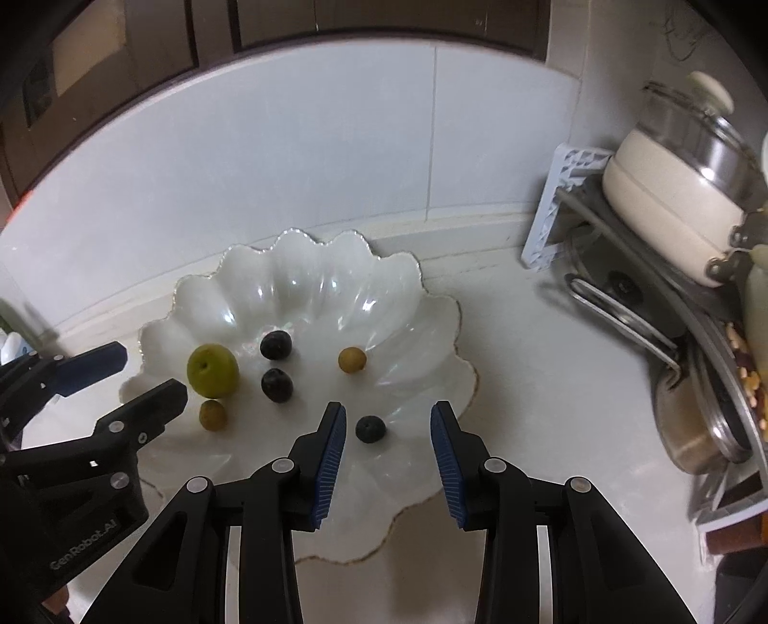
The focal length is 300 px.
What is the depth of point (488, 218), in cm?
33.2
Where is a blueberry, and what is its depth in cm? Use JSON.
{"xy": [371, 428], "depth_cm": 21.0}
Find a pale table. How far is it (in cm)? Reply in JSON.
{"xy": [552, 384], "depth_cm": 25.1}
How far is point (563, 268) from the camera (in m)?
0.348
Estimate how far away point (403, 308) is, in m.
0.248
